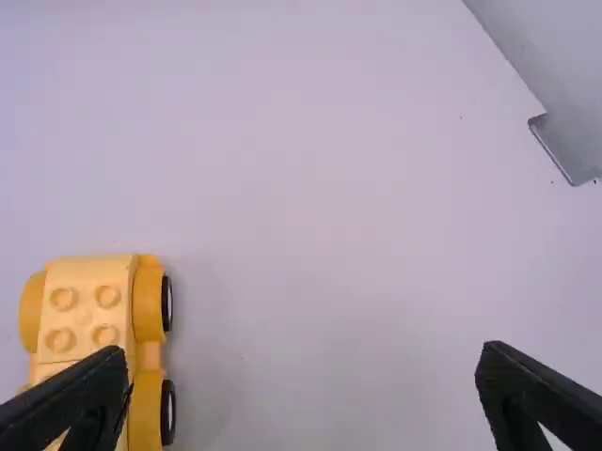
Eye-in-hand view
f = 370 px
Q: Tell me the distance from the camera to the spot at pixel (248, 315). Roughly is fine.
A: About 196 millimetres.
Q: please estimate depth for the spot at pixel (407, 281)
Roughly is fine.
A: About 223 millimetres.
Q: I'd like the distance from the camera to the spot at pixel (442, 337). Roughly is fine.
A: About 214 millimetres.
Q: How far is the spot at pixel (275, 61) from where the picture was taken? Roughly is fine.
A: About 267 millimetres.
